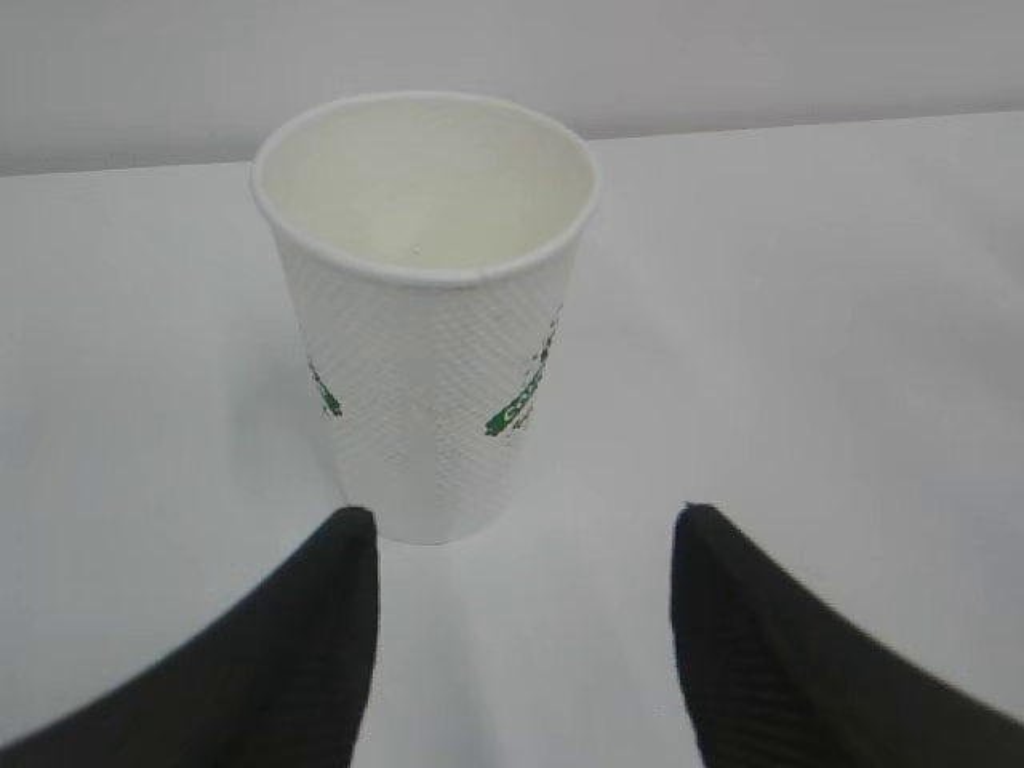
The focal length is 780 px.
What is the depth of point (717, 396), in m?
0.309
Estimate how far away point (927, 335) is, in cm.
34.9
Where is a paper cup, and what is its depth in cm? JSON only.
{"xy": [424, 304], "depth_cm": 16.4}
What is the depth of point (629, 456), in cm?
28.2
